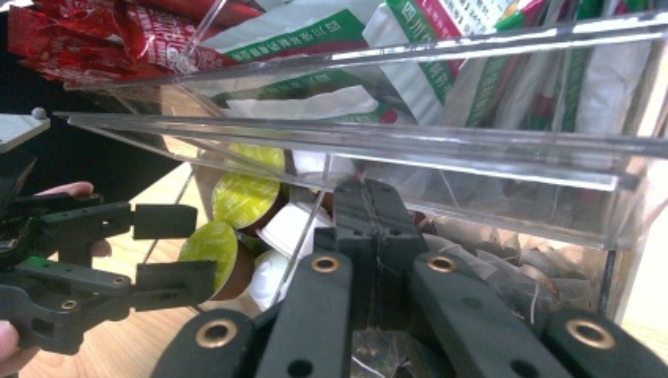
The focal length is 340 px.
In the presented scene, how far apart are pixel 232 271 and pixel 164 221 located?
75mm

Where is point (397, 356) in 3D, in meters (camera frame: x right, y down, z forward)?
(0.028, 0.074, 0.151)

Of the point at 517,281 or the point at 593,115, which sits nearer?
the point at 593,115

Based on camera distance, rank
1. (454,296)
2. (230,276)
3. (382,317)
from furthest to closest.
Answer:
(230,276) > (382,317) > (454,296)

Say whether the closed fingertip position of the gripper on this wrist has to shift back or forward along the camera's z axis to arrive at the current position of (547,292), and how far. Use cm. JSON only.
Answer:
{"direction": "forward", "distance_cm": 3.6}

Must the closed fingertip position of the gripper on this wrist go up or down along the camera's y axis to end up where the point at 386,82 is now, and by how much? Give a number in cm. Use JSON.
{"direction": "up", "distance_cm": 3.5}

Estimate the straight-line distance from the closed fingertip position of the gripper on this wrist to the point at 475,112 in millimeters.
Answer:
45

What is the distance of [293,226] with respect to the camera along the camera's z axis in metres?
0.203

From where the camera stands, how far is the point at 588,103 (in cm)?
8.2

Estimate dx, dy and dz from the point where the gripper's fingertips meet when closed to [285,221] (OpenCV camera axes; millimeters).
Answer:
(-37, 13, 94)

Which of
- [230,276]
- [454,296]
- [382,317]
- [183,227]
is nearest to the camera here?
[454,296]

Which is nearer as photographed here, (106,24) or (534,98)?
(534,98)

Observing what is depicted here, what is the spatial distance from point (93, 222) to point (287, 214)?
0.391ft

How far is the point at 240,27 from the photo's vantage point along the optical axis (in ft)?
0.365

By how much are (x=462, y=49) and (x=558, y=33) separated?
0.014m

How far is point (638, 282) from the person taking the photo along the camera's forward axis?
21.5cm

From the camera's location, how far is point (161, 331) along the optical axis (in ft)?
0.977

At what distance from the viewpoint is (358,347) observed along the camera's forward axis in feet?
0.502

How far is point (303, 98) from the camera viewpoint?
0.284ft

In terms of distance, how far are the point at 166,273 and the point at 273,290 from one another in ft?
0.199

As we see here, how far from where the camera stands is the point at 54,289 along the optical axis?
153 mm

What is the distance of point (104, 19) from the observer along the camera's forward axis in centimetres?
12.7

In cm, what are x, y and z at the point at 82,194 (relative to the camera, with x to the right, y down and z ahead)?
(-16.8, 0.4, 22.8)

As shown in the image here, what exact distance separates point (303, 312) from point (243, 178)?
199mm

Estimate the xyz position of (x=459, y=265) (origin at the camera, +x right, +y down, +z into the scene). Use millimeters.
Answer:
(26, 16, 71)

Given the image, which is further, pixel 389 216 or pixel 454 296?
pixel 389 216

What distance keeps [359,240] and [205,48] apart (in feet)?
0.311
